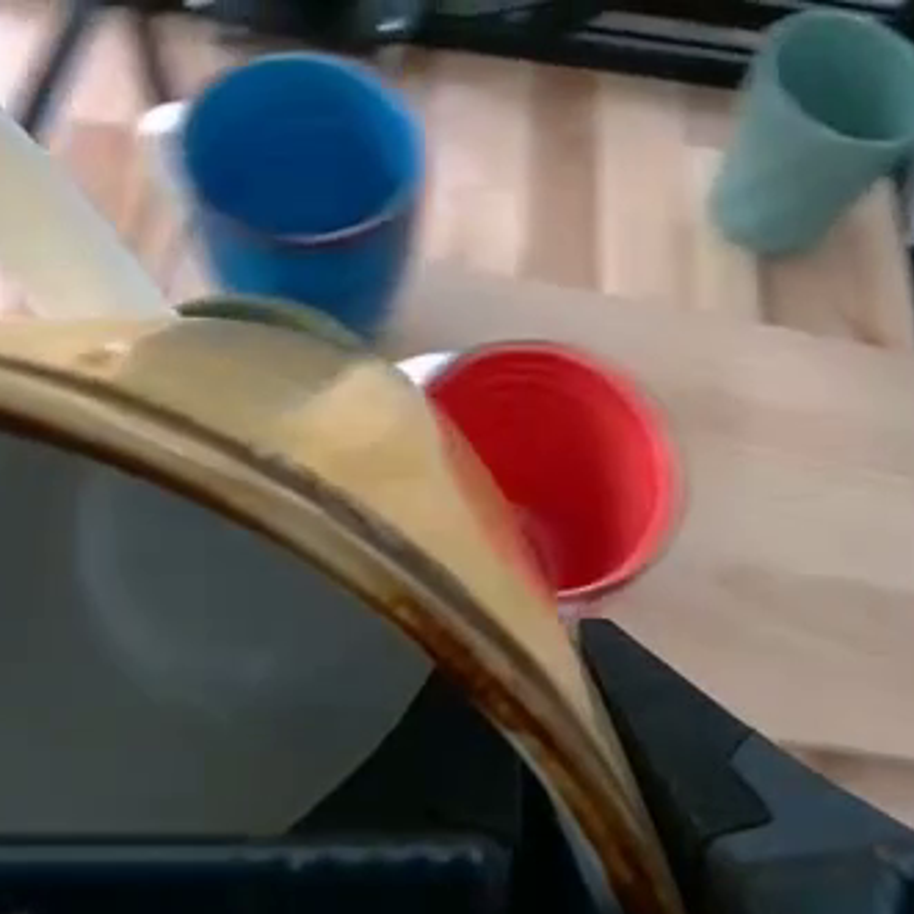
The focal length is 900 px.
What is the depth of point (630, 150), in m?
0.534
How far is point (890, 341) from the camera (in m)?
0.501
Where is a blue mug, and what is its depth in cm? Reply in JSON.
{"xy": [299, 153], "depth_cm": 33.4}
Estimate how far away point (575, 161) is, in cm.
52.5
